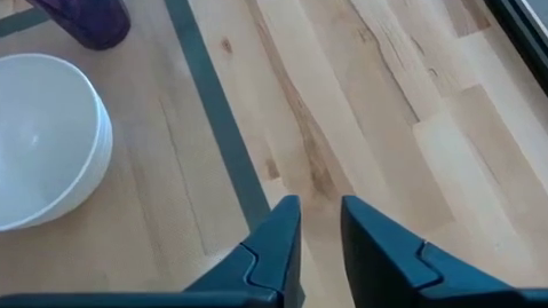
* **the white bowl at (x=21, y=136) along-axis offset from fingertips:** 231 mm
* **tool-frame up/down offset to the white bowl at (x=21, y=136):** down 51 mm
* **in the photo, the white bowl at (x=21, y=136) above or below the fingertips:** above
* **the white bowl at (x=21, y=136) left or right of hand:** left
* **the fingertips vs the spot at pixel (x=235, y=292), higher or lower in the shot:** higher
